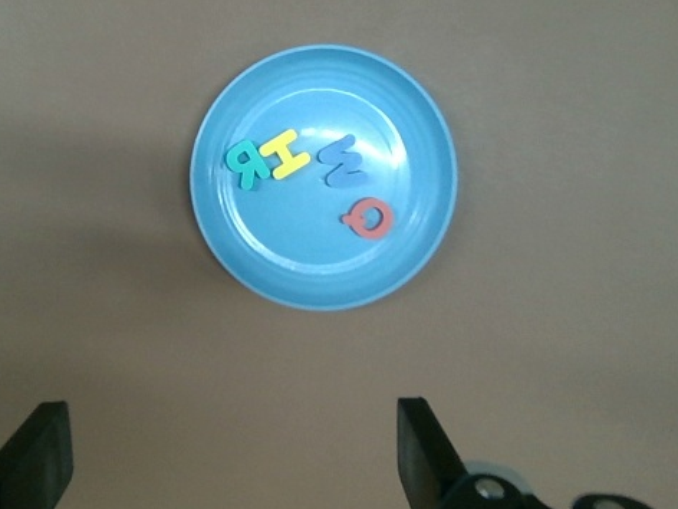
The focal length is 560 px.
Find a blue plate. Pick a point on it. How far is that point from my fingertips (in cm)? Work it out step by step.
Where the fingertips would meet: pixel (235, 406), depth ≈ 16.4 cm
Blue plate: pixel (323, 176), depth ≈ 42.7 cm
Forward = object depth − fingertip depth = 42.7 − 16.4 = 26.3 cm
Right of the fingertips ≈ 5.1 cm
Down from the fingertips ≈ -8.1 cm
Total distance = √(forward² + right² + down²) = √(26.3² + 5.1² + (-8.1)²) = 28.0 cm
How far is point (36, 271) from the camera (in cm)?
44.9
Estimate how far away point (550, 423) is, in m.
0.45
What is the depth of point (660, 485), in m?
0.45
